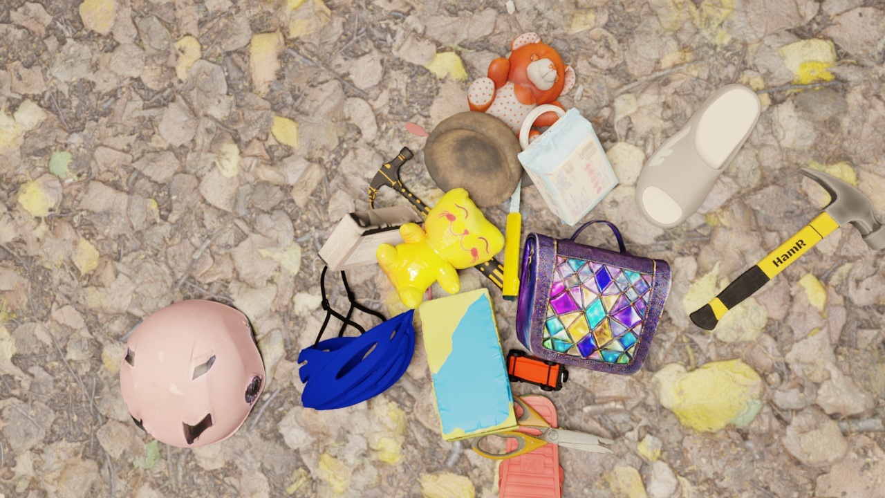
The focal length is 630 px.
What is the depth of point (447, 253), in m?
0.954
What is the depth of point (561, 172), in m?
0.957
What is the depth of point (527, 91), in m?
0.988
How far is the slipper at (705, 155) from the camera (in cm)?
100.1
